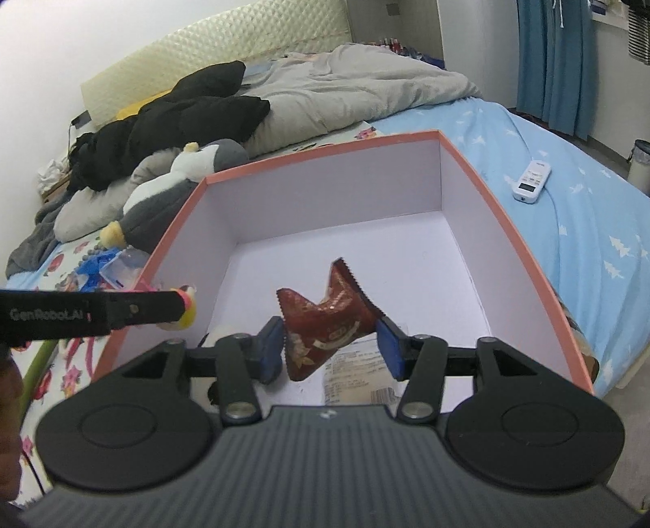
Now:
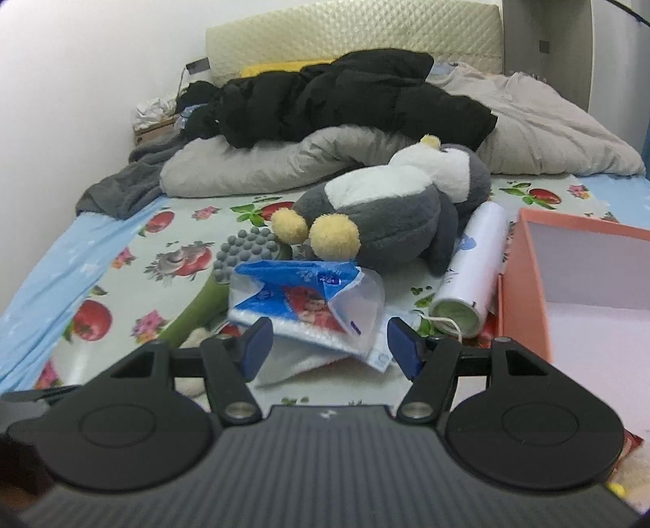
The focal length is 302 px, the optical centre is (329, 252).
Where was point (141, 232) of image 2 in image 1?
[45, 274]
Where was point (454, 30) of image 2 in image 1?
[296, 21]
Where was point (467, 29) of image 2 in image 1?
[309, 16]
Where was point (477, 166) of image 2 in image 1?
[226, 152]
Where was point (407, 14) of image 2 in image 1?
[249, 20]
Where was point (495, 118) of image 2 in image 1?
[265, 103]
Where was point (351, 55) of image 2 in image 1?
[180, 83]
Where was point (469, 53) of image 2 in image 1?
[314, 37]
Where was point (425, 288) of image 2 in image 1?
hidden
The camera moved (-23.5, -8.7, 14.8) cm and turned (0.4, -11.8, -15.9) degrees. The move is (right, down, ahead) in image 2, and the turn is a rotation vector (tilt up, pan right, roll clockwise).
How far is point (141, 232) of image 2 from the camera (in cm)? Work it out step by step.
Same point in image 1: (45, 274)
Lens distortion: too large to triangulate
Depth ≈ 50.0 cm
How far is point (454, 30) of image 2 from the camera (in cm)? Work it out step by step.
Same point in image 1: (296, 21)
Lens distortion: too large to triangulate
Depth ≈ 128.9 cm
